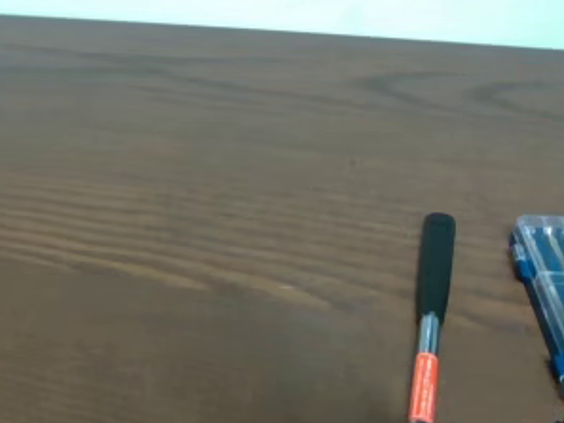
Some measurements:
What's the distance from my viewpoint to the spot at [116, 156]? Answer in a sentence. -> The spot at [116, 156] appears at a camera distance of 0.421 meters.
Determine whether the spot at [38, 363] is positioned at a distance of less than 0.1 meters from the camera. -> no
